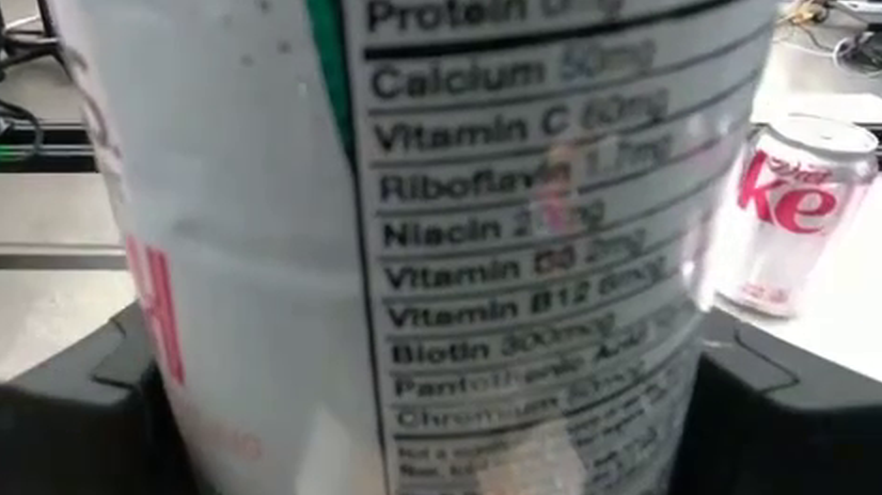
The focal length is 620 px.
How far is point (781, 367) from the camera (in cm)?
6.4
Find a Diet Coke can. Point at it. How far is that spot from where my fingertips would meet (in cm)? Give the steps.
Where the fingertips would meet: at (410, 285), depth: about 10.9 cm
Diet Coke can: at (809, 170), depth: about 34.6 cm
Ahead = object depth - fingertip depth = 34.6 - 10.9 = 23.7 cm
Right of the fingertips: about 25.1 cm
Down from the fingertips: about -2.5 cm
Distance = sqrt(ahead^2 + right^2 + down^2) = sqrt(23.7^2 + 25.1^2 + (-2.5)^2) = 34.6 cm
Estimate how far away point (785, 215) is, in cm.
36.1
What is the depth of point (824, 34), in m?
3.125
